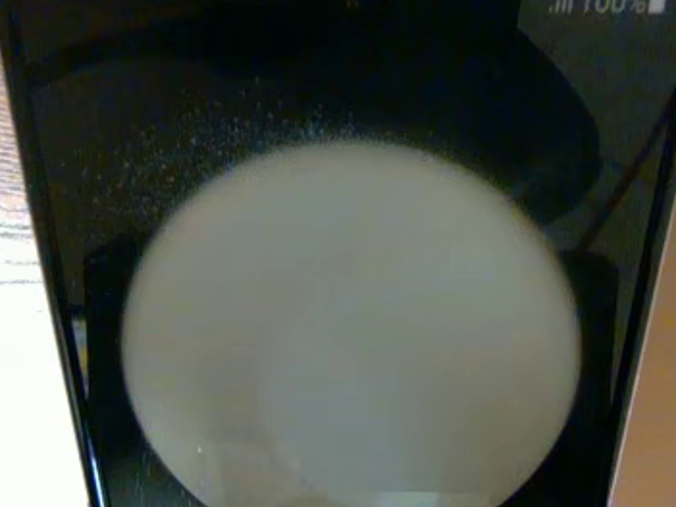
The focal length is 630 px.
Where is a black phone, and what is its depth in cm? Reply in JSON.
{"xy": [349, 361], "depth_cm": 7.9}
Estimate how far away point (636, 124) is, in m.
0.069
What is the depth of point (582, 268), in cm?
7.5
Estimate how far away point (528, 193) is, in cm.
7.2
